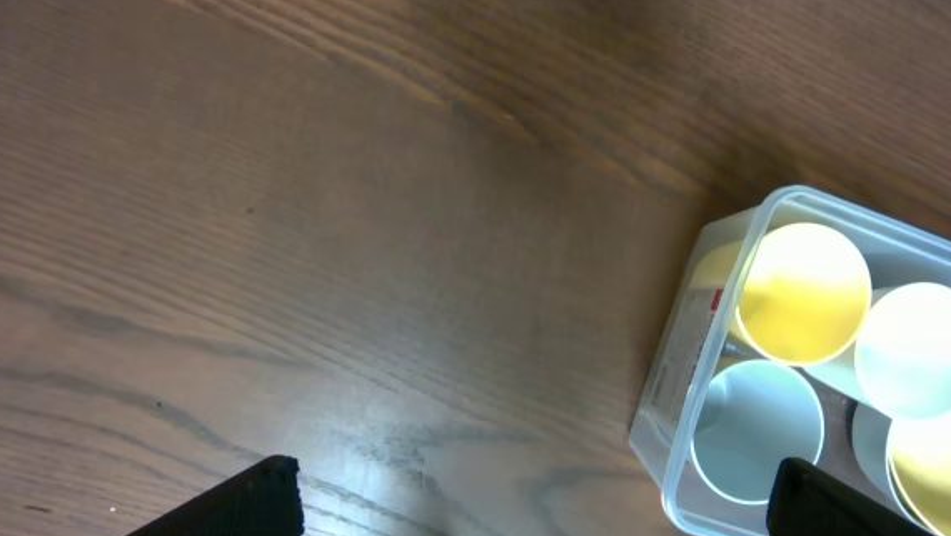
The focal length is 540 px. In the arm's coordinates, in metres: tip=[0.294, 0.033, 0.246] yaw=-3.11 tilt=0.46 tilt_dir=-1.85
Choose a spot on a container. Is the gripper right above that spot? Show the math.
Container: at (911, 257)
Going straight down, the gripper lands at: (468, 337)
Error right in the image ≈ 0.241 m
Error up in the image ≈ 0.051 m
Image right, in the arm's axes = (cos(yaw), sin(yaw)) = (cos(-3.11), sin(-3.11)) = (-1.000, -0.032)
Image up, in the arm's axes = (-sin(yaw), cos(yaw)) = (0.032, -1.000)
Move = error right × image right + error up × image up = 0.241 × (-1.000, -0.032) + 0.051 × (0.032, -1.000) = (-0.239, -0.059) m
New position = tip + move = (0.294, 0.033) + (-0.239, -0.059) = (0.055, -0.026) m
Distance to move = √((-0.239)² + (-0.059)²) = 0.246 m
Lined up (within 0.02 m)? 0.246 ≥ 0.02, so no
